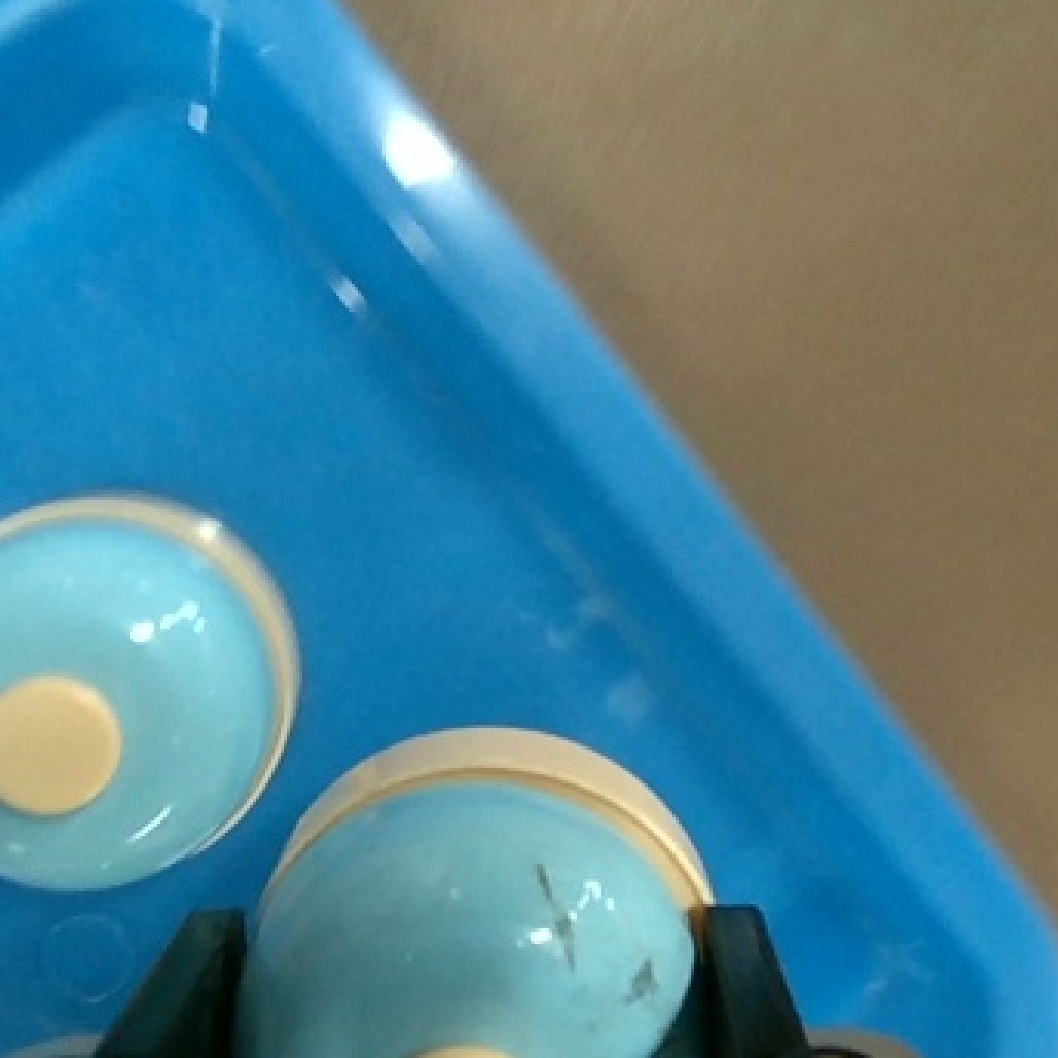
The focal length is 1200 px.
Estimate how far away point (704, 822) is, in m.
0.228
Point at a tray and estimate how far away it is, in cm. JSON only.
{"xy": [794, 673], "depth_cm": 19.6}
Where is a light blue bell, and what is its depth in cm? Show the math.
Pixel: (470, 1010)
Endpoints: (239, 993), (701, 993)
Span in the image = 701 − 239 = 462 px
Actual span ≈ 5.3 cm
Depth = focal length × actual span / span in the image = 1200 × 5.3 / 462 = 13.8 cm
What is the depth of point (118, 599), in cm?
17.9
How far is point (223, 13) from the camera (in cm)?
17.4
